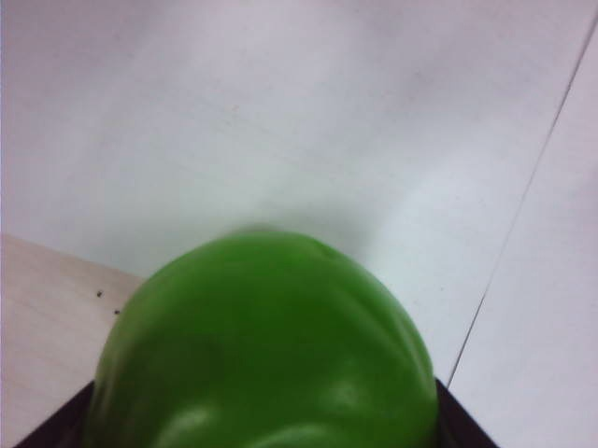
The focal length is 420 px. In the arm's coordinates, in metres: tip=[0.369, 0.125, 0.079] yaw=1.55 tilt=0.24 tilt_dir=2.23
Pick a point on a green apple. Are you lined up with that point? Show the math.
Green apple: pixel (263, 350)
Spot straight below the gripper: (253, 286)
Error right in the picture ≈ 0.000 m
Error up in the picture ≈ 0.022 m (measured parallel to the ground, though from here the point appears below the landing spot)
Picture right, in the arm's axes = (cos(yaw), sin(yaw)) = (cos(1.55), sin(1.55)) = (0.021, 1.000)
Picture up, in the arm's axes = (-sin(yaw), cos(yaw)) = (-1.000, 0.021)
Move = error right × picture right + error up × picture up = 0.000 × (0.021, 1.000) + 0.022 × (-1.000, 0.021) = (-0.022, 0.000) m
New position = tip + move = (0.369, 0.125) + (-0.022, 0.000) = (0.347, 0.125) m
Length of the move = √((-0.022)² + 0.000²) = 0.022 m
Lined up (within 0.02 m)? 0.022 ≥ 0.02, so no
